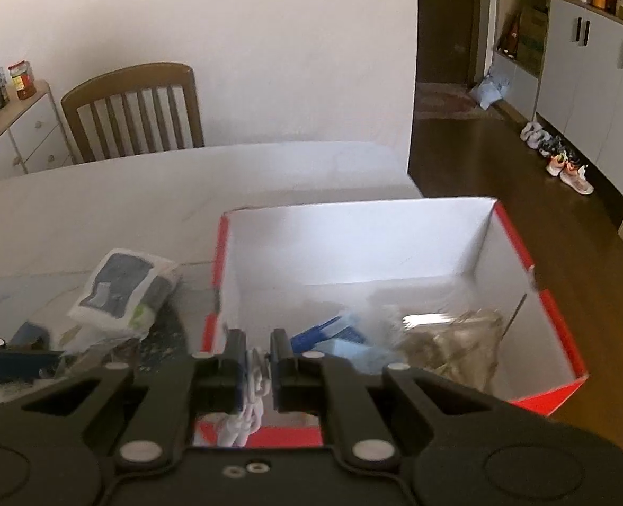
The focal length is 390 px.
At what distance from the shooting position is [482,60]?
7.765ft

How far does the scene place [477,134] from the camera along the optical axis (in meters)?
2.12

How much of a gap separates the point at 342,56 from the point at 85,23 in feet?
2.66

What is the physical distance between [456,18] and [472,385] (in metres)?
2.77

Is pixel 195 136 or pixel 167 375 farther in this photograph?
pixel 195 136

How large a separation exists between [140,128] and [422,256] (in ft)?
3.58

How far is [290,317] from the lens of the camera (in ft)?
1.31

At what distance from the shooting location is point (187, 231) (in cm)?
49.2

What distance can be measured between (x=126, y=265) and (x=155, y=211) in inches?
5.96

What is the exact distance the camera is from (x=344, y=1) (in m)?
0.99

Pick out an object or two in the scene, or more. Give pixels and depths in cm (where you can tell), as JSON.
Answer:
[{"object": "coiled white USB cable", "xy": [249, 406]}, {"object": "crinkled brown bag", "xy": [453, 345], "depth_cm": 29.9}, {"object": "white table", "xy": [109, 196], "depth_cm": 55.7}, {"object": "wooden chair", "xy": [135, 112], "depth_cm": 111.6}, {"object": "blue packet", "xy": [340, 344]}, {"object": "patterned mat", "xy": [162, 339], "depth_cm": 36.9}]

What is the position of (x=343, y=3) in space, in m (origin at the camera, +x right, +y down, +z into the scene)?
(0.115, -0.729, 0.996)

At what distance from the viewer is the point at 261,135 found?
1.26 m

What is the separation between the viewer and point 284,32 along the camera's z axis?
3.412ft

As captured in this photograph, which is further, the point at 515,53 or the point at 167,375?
the point at 515,53

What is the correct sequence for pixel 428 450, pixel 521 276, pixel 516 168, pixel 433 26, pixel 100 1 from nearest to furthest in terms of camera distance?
pixel 428 450 → pixel 521 276 → pixel 100 1 → pixel 516 168 → pixel 433 26

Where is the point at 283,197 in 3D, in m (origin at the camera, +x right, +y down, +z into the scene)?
(-0.038, -0.076, 0.537)

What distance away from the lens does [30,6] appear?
81.9 cm
